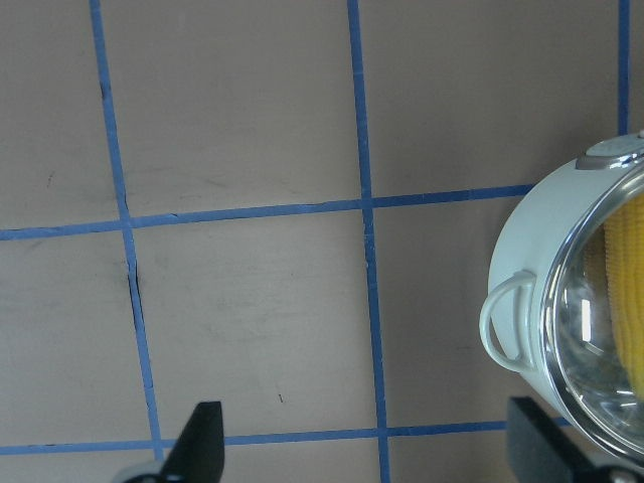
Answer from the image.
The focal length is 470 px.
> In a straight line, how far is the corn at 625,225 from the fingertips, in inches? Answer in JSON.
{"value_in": 11.8}
